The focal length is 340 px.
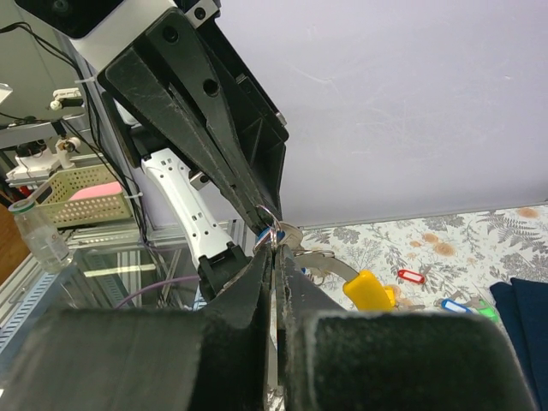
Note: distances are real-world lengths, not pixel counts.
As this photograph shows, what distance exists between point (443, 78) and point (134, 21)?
2.177 feet

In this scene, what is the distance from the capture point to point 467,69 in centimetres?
65.9

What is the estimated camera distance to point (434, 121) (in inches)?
28.19

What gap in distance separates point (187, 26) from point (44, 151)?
51.64 inches

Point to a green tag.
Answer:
(488, 312)

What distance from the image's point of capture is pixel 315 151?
2.464 feet

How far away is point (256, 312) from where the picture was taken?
7.6 cm

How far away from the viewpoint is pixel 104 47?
0.176 meters

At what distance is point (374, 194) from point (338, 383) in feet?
2.689

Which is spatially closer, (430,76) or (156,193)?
(430,76)

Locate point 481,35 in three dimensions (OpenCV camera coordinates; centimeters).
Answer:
(38.6, -32.8, 62.5)

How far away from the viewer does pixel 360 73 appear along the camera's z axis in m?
0.662

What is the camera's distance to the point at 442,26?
61.7 cm

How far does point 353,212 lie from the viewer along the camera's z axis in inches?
33.18

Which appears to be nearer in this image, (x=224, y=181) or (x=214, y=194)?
(x=224, y=181)

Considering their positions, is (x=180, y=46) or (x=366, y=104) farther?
(x=366, y=104)

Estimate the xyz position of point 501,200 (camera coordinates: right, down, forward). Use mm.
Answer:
(559, -21, 827)

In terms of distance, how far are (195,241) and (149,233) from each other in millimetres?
392
